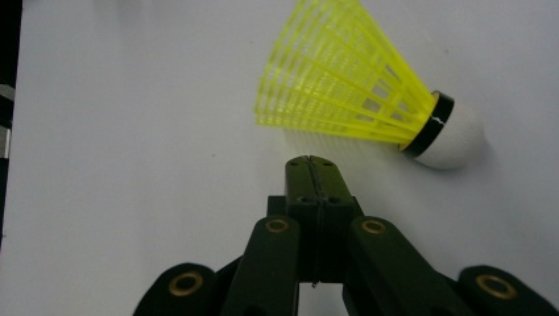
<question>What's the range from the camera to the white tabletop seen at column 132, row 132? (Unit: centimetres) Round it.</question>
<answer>17</answer>
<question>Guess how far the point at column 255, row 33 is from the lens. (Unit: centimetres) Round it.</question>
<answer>17</answer>
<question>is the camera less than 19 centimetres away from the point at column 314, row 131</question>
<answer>Yes.</answer>
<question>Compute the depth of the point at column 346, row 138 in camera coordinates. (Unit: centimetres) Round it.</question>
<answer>13</answer>
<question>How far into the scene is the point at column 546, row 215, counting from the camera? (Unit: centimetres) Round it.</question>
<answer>10</answer>
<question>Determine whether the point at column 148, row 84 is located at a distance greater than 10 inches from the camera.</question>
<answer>No.</answer>
